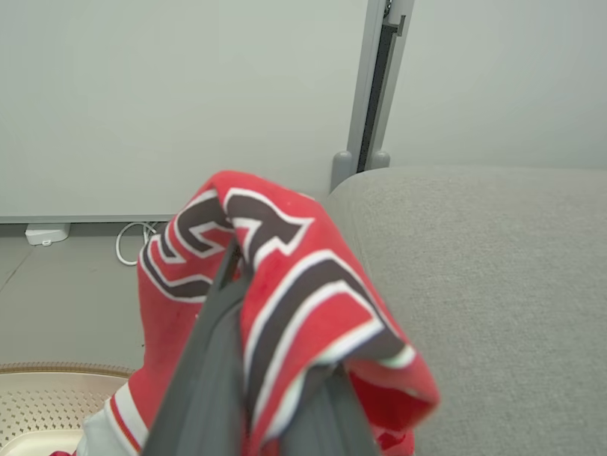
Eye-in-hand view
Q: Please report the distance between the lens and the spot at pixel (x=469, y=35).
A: ~65.3 centimetres
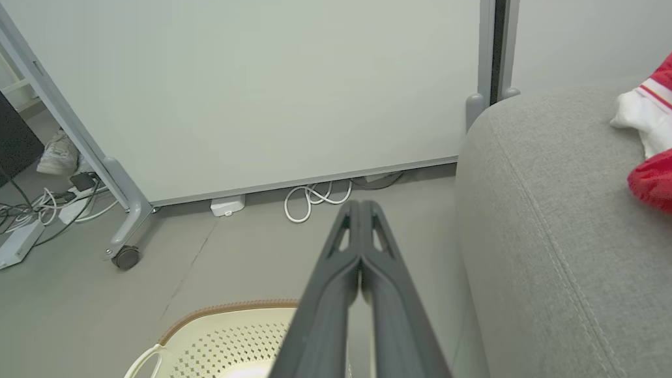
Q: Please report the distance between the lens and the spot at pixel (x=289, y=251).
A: ~78.7 centimetres
